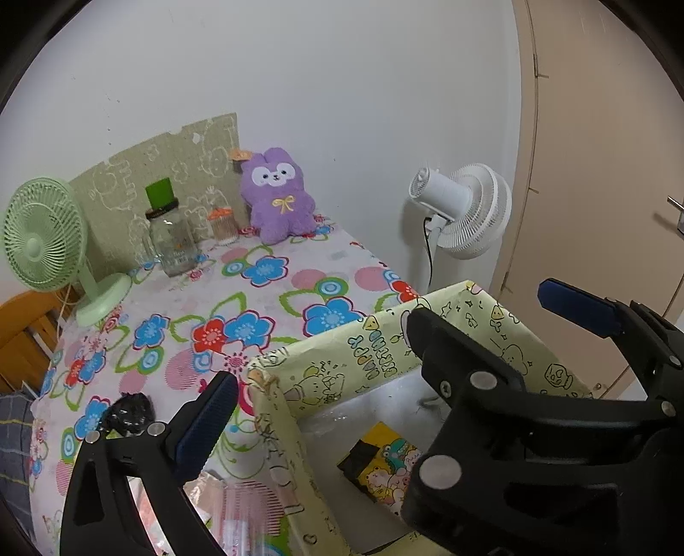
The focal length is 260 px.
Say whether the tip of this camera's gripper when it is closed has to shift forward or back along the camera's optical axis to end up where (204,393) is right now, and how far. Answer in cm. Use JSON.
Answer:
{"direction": "back", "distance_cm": 4.2}

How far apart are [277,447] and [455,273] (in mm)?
1138

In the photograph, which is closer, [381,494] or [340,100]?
[381,494]

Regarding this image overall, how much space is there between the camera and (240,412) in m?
0.231

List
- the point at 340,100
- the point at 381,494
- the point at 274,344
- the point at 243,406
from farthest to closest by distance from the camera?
the point at 340,100, the point at 274,344, the point at 243,406, the point at 381,494

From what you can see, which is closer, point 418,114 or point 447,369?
point 447,369

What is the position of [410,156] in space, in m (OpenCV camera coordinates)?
(0.193, -0.422, 0.681)

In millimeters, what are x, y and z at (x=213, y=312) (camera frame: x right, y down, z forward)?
(-193, 19, 353)

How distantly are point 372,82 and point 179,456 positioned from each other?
761 mm

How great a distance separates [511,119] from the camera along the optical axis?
722mm

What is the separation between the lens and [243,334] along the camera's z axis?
315 mm

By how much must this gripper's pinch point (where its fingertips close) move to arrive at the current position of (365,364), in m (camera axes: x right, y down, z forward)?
(0.016, 0.016, 0.069)

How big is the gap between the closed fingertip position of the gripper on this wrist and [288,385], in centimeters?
7.0

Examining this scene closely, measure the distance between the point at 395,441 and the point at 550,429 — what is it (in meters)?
0.158

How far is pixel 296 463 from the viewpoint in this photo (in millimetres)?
130

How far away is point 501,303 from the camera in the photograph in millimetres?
1197

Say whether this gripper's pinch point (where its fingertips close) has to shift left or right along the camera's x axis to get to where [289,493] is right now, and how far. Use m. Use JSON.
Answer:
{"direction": "left", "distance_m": 0.026}

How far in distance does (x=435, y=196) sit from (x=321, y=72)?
423 millimetres

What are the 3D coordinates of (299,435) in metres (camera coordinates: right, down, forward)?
(-0.036, 0.106, 0.184)

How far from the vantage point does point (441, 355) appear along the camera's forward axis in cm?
7.3

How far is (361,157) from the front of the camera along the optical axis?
628 millimetres

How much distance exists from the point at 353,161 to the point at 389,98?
8.43 inches

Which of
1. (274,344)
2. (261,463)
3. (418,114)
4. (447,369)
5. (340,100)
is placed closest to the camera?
(447,369)

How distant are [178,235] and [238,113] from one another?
29.9 centimetres

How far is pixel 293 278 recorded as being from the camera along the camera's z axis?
1.324 feet

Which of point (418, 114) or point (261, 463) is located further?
point (418, 114)

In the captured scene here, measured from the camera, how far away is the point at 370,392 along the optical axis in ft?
0.758
